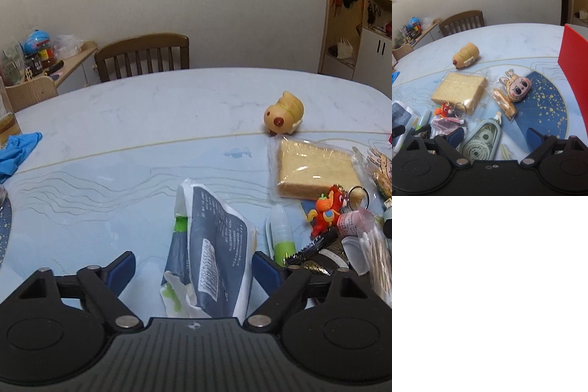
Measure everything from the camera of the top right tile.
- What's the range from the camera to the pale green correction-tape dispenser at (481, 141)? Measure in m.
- Its depth is about 0.152 m.
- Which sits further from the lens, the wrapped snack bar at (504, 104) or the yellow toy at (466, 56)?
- The yellow toy is the farther one.
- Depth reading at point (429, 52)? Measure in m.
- The camera is 0.446 m from point (429, 52).
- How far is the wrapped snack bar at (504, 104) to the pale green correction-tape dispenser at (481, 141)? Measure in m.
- Approximately 0.071 m.
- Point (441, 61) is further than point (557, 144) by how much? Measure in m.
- 0.280 m, approximately.
